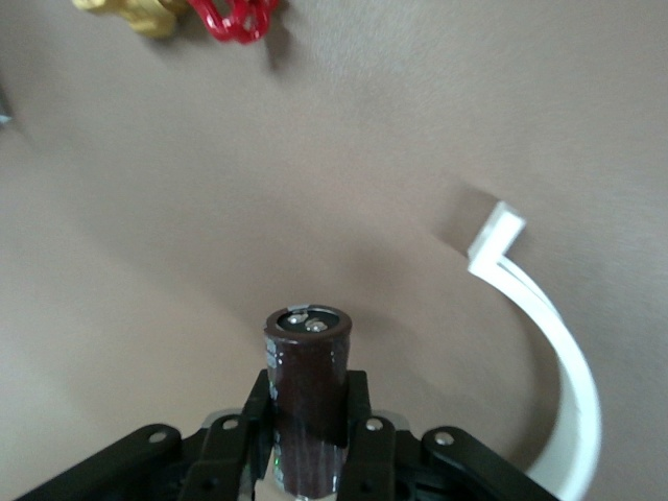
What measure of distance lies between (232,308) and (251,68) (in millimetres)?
115

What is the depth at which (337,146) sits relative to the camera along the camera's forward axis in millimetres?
175

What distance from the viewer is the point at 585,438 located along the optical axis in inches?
6.12

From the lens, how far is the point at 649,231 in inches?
6.02

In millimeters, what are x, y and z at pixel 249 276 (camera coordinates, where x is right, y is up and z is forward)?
(-43, -11, 200)

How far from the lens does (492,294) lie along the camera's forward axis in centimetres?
17.4

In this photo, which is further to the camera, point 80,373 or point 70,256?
point 80,373

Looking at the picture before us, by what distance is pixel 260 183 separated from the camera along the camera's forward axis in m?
0.187

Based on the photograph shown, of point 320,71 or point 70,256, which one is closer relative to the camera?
point 320,71

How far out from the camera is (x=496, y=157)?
6.30 inches

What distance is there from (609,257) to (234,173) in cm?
16.3

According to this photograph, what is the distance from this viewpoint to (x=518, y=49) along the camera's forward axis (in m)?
0.149

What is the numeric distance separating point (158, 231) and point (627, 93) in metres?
0.212

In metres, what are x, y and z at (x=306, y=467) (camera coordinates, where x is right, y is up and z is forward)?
(-0.010, -0.072, 0.136)

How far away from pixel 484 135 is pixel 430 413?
0.130m

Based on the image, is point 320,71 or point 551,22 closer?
point 551,22

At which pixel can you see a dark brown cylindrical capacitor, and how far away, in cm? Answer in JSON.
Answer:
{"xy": [308, 380], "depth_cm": 13.1}

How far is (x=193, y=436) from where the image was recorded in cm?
11.9
